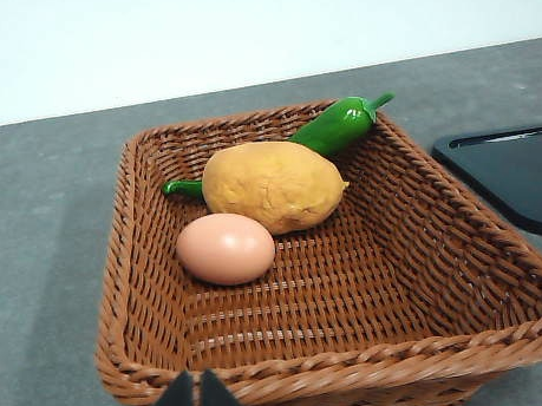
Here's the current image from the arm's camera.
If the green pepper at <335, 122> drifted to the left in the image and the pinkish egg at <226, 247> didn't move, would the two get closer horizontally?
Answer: Yes
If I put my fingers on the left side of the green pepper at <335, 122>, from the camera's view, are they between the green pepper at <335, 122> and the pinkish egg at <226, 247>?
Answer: Yes
